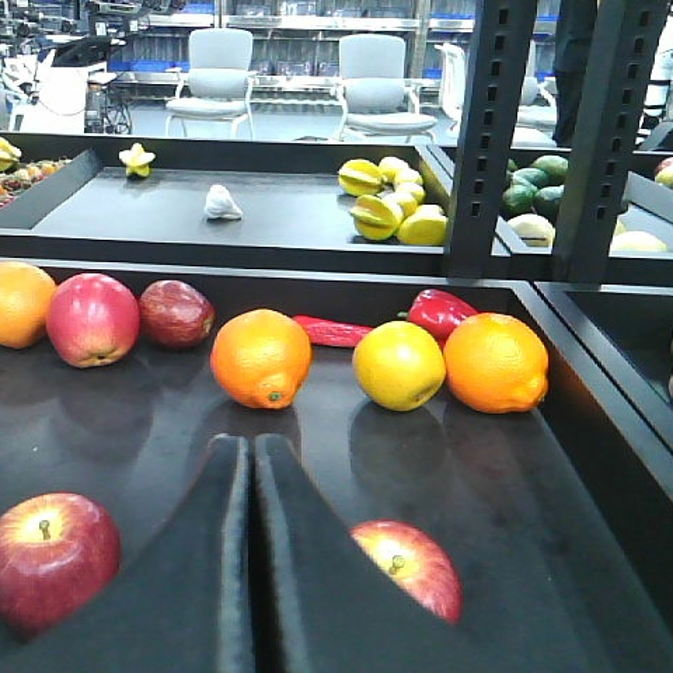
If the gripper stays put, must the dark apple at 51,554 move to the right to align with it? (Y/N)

Y

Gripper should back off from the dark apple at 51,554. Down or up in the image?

up

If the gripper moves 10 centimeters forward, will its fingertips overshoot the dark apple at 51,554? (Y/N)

N

